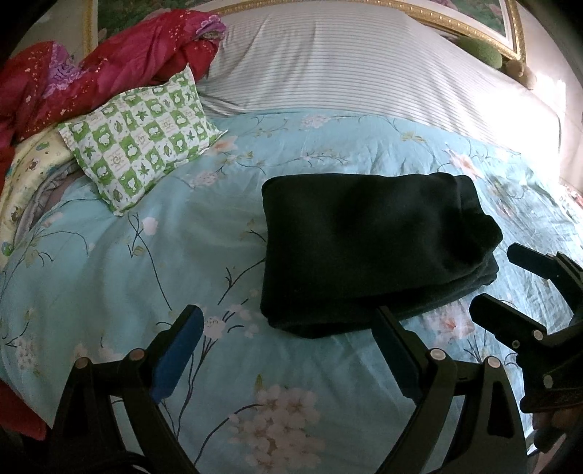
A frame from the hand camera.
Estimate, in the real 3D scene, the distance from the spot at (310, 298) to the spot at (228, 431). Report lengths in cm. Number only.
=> 11.9
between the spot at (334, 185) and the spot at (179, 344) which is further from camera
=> spot at (334, 185)
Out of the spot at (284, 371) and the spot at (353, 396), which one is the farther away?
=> spot at (284, 371)
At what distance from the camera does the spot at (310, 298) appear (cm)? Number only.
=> 15.0
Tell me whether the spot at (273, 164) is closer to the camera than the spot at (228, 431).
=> no
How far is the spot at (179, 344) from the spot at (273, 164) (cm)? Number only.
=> 37.5
